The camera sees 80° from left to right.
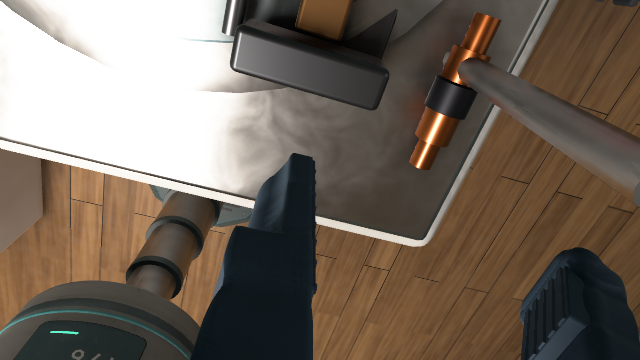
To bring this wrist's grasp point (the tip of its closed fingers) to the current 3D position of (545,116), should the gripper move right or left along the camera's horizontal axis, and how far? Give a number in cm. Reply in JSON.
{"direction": "right", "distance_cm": 13.2}

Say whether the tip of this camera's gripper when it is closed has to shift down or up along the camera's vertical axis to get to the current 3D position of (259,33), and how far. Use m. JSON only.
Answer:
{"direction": "up", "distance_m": 0.111}

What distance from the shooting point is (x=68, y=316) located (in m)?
0.551

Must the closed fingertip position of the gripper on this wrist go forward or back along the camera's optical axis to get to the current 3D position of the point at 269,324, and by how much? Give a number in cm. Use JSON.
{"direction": "back", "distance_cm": 8.1}

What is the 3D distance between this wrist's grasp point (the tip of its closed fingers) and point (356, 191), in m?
0.306

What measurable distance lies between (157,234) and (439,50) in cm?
78.1

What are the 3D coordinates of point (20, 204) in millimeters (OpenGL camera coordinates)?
(-1125, -92, -1448)

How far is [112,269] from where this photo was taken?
1.790 metres

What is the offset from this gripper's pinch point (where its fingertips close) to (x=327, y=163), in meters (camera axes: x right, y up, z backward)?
(0.014, 0.024, -0.285)

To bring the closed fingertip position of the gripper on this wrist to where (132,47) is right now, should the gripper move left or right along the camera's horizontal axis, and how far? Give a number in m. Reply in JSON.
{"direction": "left", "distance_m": 0.163}

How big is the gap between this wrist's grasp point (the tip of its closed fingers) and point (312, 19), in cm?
21.0

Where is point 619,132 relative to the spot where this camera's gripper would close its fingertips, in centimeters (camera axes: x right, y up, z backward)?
(14.2, 2.7, -2.5)

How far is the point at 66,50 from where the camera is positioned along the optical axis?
374 mm

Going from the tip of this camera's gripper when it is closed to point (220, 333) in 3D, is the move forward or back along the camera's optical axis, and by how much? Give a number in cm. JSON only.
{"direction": "back", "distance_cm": 8.6}

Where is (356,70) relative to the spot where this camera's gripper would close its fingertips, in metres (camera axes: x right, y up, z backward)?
(0.033, 0.088, -0.138)

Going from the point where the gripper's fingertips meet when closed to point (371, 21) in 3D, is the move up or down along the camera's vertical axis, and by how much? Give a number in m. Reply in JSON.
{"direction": "up", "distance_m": 0.145}

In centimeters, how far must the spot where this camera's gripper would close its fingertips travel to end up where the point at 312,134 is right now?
27.4

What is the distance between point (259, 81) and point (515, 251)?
1.753m

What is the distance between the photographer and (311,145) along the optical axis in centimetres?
42.5

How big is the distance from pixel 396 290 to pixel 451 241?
368mm
